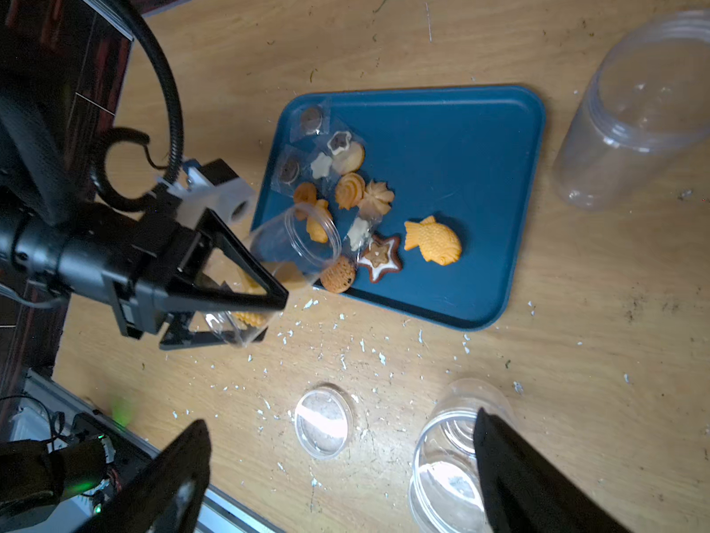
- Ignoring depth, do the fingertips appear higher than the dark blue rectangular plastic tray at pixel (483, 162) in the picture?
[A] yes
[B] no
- B
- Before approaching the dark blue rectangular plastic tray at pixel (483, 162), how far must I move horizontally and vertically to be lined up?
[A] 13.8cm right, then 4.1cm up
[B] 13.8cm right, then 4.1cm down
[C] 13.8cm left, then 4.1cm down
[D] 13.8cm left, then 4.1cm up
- A
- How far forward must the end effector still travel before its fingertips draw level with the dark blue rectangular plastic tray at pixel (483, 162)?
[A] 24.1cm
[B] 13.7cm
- A
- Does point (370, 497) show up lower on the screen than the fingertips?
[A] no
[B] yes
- B
